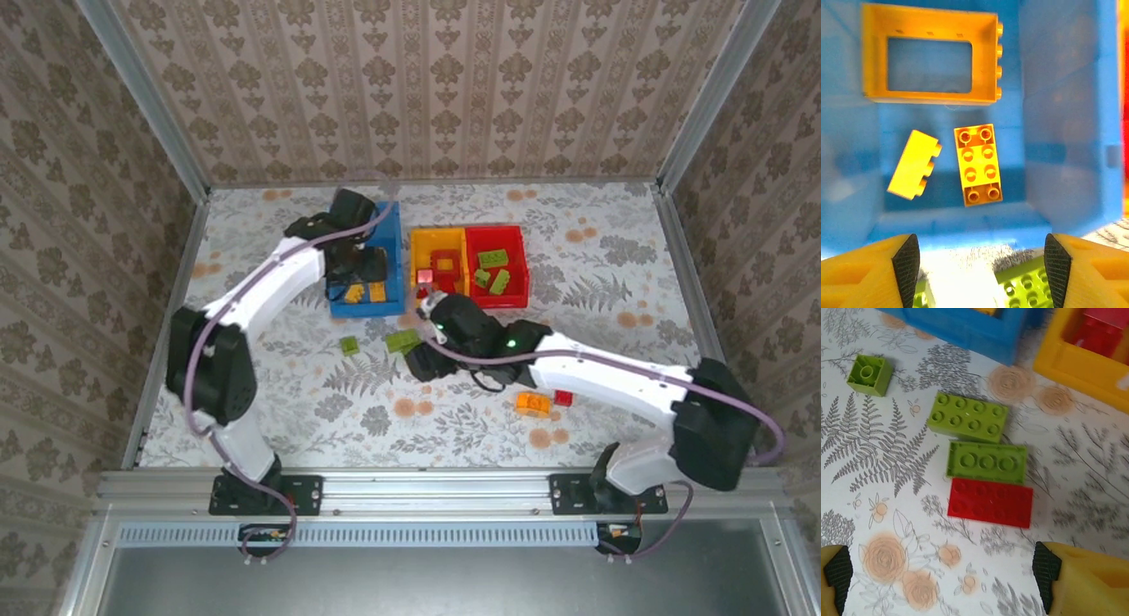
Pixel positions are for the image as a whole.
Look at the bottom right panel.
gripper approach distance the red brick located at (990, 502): 3.7 inches
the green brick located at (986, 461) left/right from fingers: Right by 1.6 inches
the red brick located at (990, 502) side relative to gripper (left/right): Right
